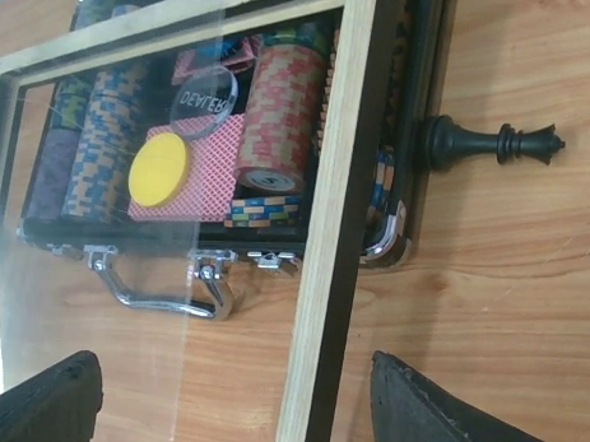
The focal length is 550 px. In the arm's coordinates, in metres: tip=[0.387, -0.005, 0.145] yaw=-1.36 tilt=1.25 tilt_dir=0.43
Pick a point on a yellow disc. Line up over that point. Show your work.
Yellow disc: at (156, 176)
Spot straight below the gripper: (395, 410)
Gap right in the picture ≈ -0.132 m
Gap up in the picture ≈ 0.153 m
Picture right, in the arm's axes = (cos(yaw), sin(yaw)) = (cos(-1.36), sin(-1.36)) = (0.209, -0.978)
Picture up, in the arm's axes = (-sin(yaw), cos(yaw)) = (0.978, 0.209)
Move = gap right × picture right + gap up × picture up = -0.132 × (0.209, -0.978) + 0.153 × (0.978, 0.209) = (0.122, 0.161) m
Target = tip + move = (0.387, -0.005) + (0.122, 0.161) = (0.509, 0.156) m
Distance to move = √(0.122² + 0.161²) = 0.202 m
Lined up already (within 0.02 m)? 0.202 ≥ 0.02, so no
